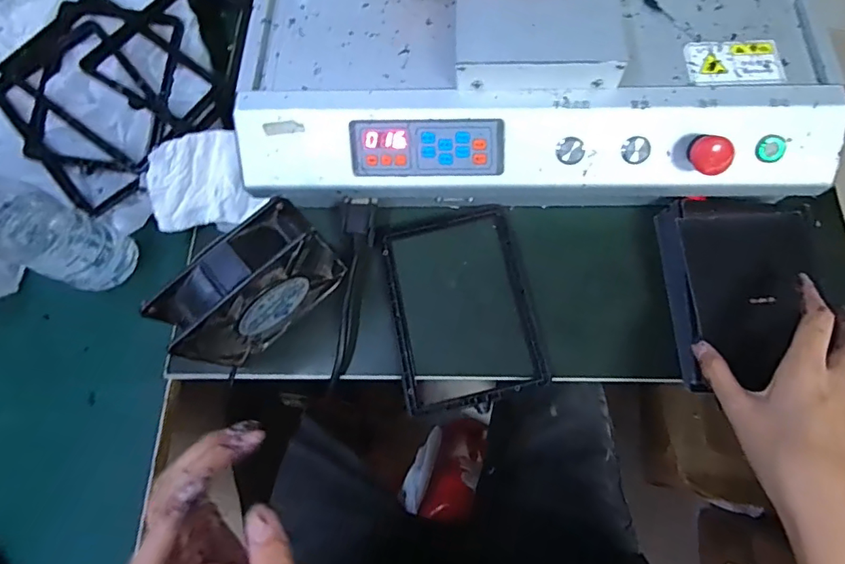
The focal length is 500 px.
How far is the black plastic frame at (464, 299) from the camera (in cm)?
43.4
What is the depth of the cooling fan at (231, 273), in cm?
38.6
